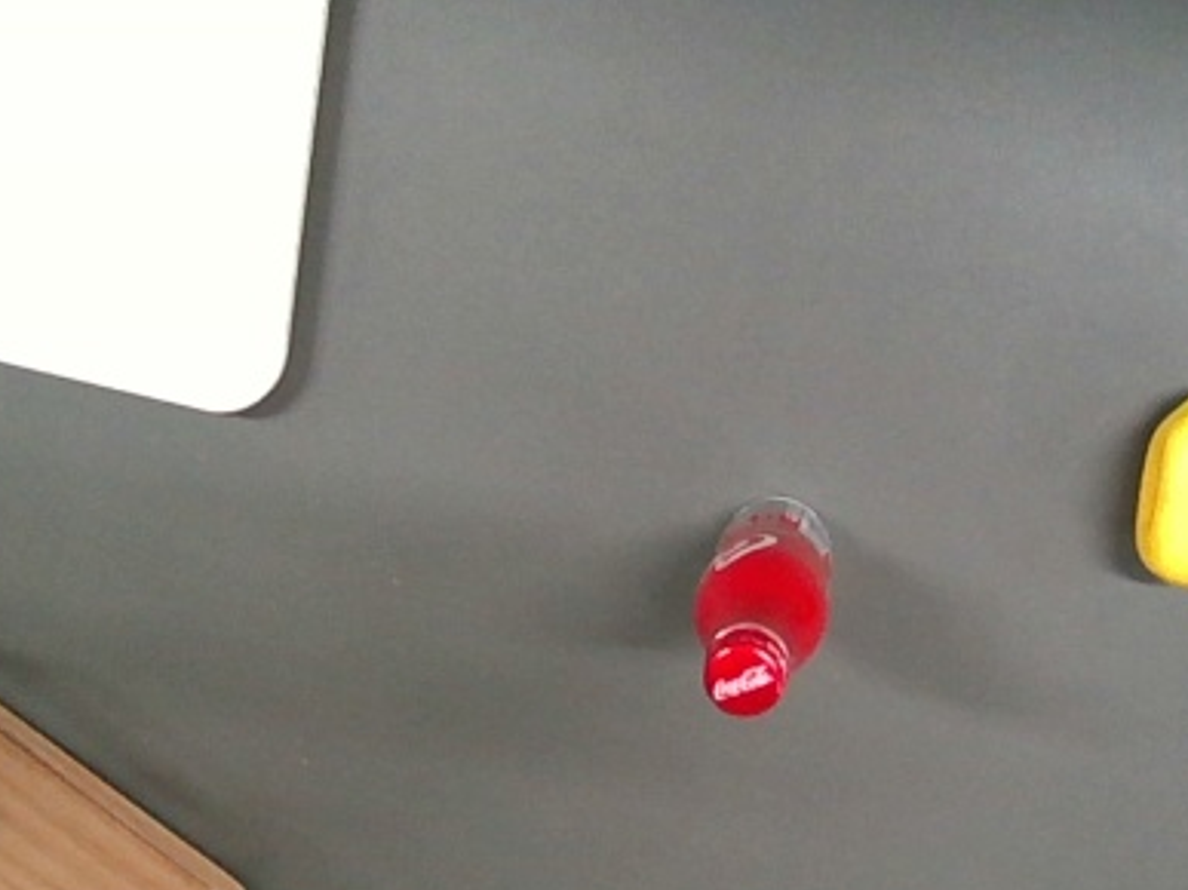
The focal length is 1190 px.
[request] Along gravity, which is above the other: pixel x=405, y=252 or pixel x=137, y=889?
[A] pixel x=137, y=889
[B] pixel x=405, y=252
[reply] A
